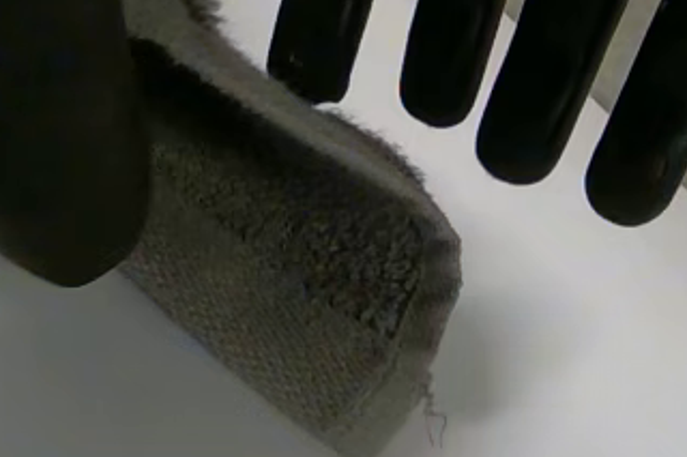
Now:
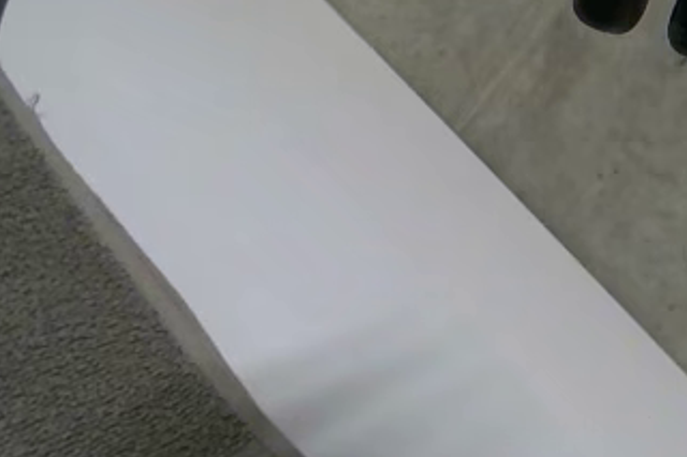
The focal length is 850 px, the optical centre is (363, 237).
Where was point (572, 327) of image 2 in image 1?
[684, 247]
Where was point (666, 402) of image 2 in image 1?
out of view
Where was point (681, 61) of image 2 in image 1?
out of view
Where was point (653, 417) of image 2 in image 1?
out of view
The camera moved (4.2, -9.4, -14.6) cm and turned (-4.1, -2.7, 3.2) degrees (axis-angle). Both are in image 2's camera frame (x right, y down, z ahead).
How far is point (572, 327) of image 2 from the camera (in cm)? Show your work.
In image 1: (684, 247)
Lens distortion: small
With the camera's turn undone = (684, 247) rotated by (4.1, 2.7, -3.2) degrees = (730, 166)
Shift in y = 166 - 327 = -161 px
Pixels from centre = 166 - 237 = -71 px
Depth = (focal length * move down - pixels from centre * move ahead) / shift = (850 * (-9.4) - (-71) * (-14.6)) / (-161) = (-7990 - 1036.6) / (-161) = -9026.6 / (-161) = 56.1 cm
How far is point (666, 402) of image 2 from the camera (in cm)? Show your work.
In image 1: out of view, so can't triangulate
Depth: about 55.0 cm
